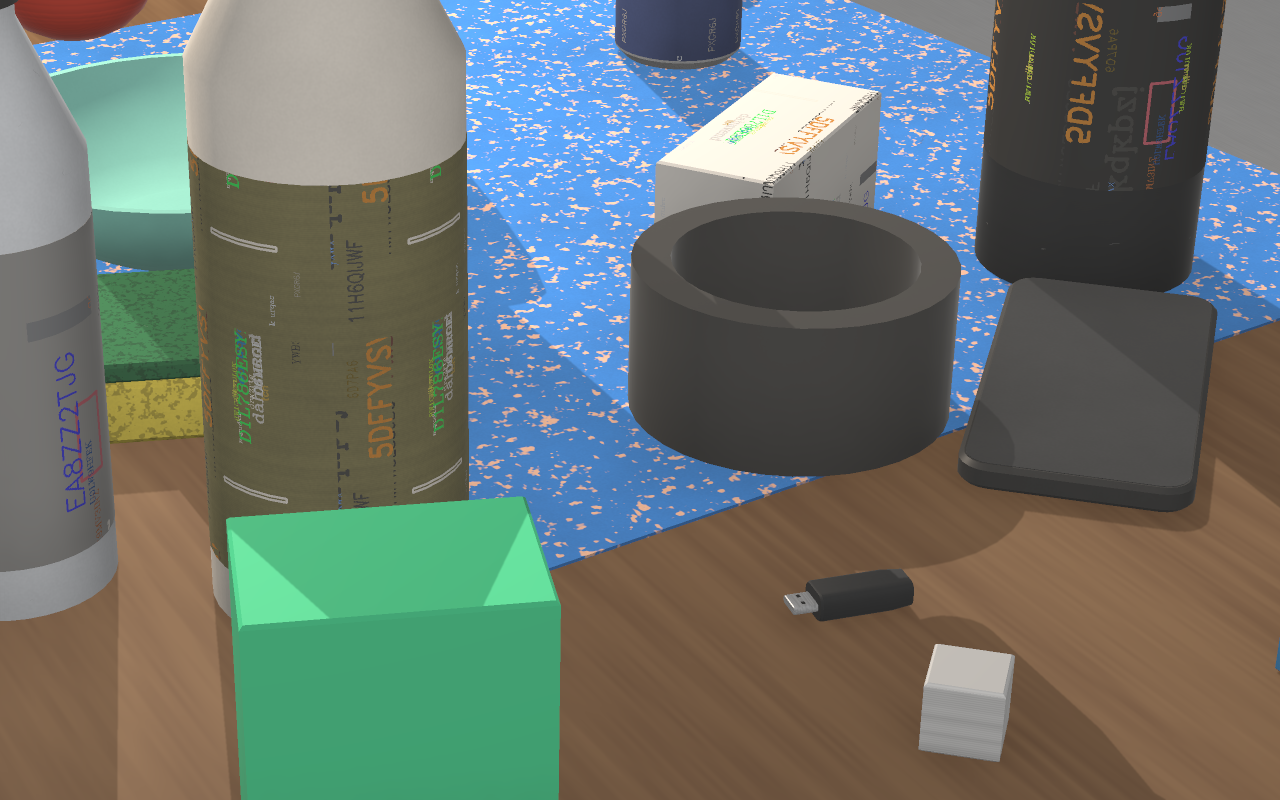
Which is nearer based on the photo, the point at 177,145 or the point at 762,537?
the point at 762,537

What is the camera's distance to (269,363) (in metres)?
0.652

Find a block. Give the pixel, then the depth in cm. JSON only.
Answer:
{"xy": [966, 702], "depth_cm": 64.0}

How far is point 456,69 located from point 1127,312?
12.15 inches

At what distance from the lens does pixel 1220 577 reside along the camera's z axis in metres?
0.730

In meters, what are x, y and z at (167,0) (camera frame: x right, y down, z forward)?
(-0.209, -0.177, 1.164)

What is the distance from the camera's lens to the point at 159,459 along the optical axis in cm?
77.8

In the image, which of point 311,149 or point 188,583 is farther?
point 188,583

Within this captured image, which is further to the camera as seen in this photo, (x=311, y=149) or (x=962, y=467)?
(x=962, y=467)

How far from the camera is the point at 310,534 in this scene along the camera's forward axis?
1.913ft

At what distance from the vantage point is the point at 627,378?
83.2 cm

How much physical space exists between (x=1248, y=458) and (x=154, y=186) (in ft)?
1.329

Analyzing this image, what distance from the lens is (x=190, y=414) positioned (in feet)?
2.567

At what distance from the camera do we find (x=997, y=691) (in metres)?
0.638

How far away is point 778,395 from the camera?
0.764m

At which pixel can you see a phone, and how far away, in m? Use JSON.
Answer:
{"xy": [1093, 396], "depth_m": 0.809}

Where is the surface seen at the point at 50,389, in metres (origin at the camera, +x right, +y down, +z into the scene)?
(-0.150, -0.003, 0.672)

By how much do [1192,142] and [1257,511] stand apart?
0.166 m

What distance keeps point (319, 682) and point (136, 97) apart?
0.464 metres
